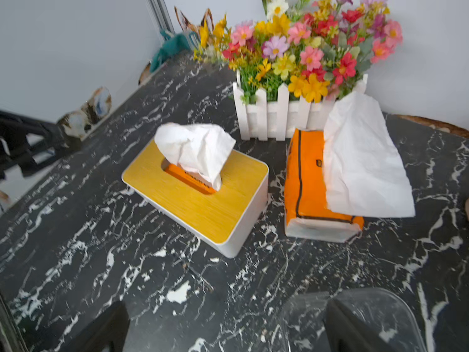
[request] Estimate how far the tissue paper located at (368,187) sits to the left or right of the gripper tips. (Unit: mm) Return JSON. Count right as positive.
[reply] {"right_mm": 169}
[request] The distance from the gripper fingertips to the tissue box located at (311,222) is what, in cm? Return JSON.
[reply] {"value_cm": 21.9}
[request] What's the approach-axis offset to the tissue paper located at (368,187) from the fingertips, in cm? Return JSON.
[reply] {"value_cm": 16.8}
